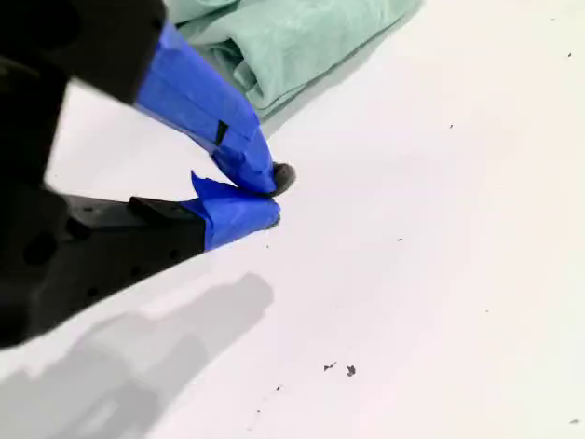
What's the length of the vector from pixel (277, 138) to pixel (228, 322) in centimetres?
11.9

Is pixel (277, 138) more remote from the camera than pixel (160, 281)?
Yes.

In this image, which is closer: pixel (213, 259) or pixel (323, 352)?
pixel (323, 352)

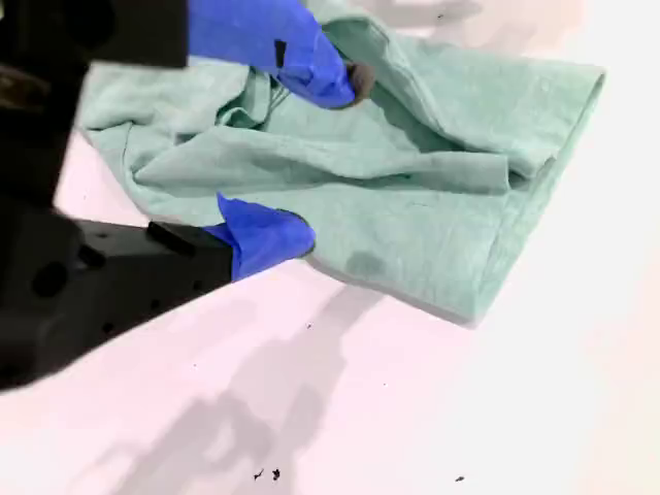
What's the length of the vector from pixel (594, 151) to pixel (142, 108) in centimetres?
20.8

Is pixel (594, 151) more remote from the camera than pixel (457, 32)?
No.

